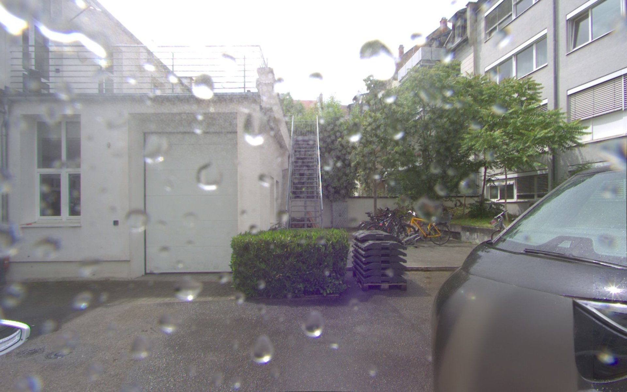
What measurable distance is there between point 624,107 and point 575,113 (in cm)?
195

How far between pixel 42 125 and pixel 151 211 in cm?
322

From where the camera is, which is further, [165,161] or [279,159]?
[279,159]

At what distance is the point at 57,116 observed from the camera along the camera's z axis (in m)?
7.39

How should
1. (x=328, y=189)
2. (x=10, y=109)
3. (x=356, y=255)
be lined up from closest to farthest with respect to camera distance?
1. (x=356, y=255)
2. (x=10, y=109)
3. (x=328, y=189)

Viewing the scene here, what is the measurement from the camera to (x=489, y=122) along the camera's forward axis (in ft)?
40.4

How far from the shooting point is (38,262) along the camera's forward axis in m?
7.23

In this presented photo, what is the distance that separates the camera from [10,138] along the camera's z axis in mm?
7179

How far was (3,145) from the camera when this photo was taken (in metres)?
7.19

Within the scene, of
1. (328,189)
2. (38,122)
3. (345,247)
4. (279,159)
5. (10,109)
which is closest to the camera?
(345,247)

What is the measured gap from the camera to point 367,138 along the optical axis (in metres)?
13.2

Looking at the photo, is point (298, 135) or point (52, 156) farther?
point (298, 135)

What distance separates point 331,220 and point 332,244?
13243mm

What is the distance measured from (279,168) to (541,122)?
939 cm

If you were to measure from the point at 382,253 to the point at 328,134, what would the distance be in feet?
45.0

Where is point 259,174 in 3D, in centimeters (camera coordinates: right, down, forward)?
(-124, -60, 728)

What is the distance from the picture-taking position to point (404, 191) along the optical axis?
1600 centimetres

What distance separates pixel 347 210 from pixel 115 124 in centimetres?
1304

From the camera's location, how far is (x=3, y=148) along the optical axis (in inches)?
282

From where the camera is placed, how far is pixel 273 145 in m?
9.67

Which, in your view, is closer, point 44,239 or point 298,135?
point 44,239

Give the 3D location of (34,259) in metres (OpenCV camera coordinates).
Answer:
(-6.27, 1.23, 7.20)

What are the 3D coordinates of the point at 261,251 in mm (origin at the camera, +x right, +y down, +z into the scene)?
(-874, 792, 5316)
